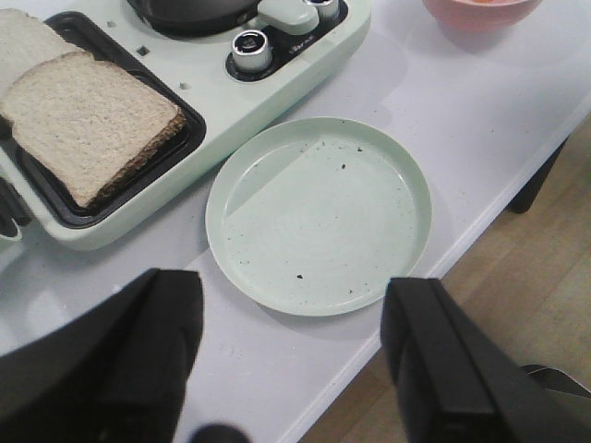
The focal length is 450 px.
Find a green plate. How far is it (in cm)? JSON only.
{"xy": [319, 212], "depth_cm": 38.4}
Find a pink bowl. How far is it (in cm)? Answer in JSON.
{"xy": [475, 16], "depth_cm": 42.6}
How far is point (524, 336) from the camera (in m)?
1.033
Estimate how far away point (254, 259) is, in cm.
36.7
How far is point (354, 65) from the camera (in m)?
0.473
